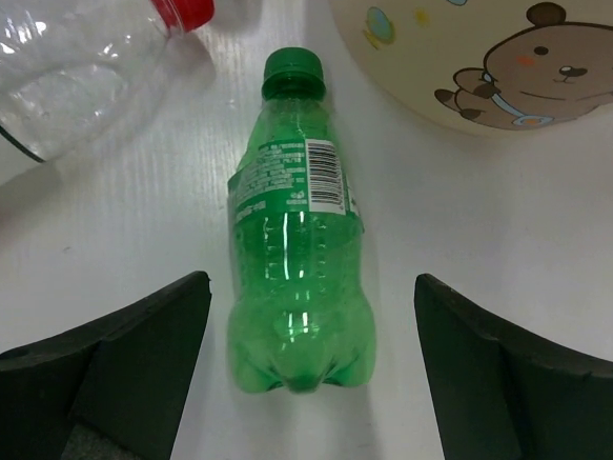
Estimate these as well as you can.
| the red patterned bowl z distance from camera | No red patterned bowl in view. |
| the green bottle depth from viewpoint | 15.9 cm. |
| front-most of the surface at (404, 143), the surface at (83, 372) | The surface at (83, 372). |
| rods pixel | Rods not visible. |
